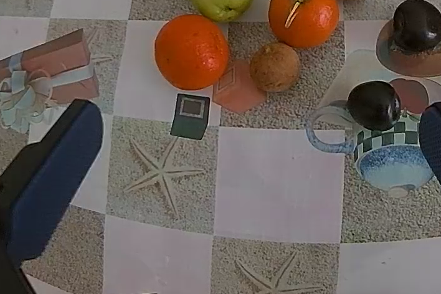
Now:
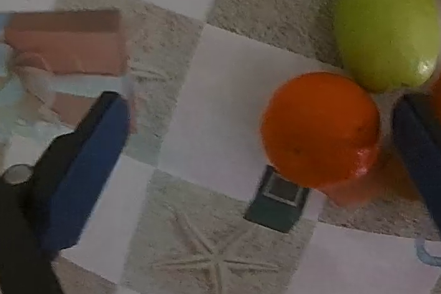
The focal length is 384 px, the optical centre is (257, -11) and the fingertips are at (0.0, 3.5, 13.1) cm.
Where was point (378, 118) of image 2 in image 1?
[220, 33]
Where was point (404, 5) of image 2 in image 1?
out of view
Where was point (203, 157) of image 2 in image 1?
[139, 98]
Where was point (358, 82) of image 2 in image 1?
[206, 17]
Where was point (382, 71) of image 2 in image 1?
[209, 2]
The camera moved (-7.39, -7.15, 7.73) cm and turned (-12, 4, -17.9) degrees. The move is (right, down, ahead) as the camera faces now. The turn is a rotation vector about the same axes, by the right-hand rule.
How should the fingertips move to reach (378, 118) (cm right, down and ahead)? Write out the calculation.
Match in image 1: (220, 33)
Lens distortion: noticeable, but triangulation still works here
Without the rotation = (220, 33) rotated by (12, -4, 17.9) degrees = (194, -64)
Disparity in x = 194 - 378 = -184 px
Pixels from centre = 194 - 257 = -63 px
Depth = (focal length * move right - pixels from centre * move ahead) / disparity = (384 * (-7.39) - (-63) * 7.73) / (-184) = (-2837.76 - (-486.99)) / (-184) = -2350.77 / (-184) = 12.8 cm
Right of the camera ≈ 4.4 cm
Down from the camera ≈ 4.7 cm
From the fingertips = (right, down, depth) - fingertips = (4.4, 4.7, 12.8) - (0.0, 3.5, 13.1) = (4.4, 1.2, -0.3) cm
Is that point where the fingertips would close? maybe
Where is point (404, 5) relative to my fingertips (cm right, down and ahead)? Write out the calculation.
Match in image 1: out of view, so can't triangulate
Estimated depth ≈ 12.1 cm
Right of the camera ≈ 4.9 cm
Down from the camera ≈ 0.6 cm
From the fingertips = (right, down, depth) - fingertips = (4.9, 0.6, 12.1) - (0.0, 3.5, 13.1) = (4.9, -2.9, -1.0) cm
Is that point where the fingertips would close? no
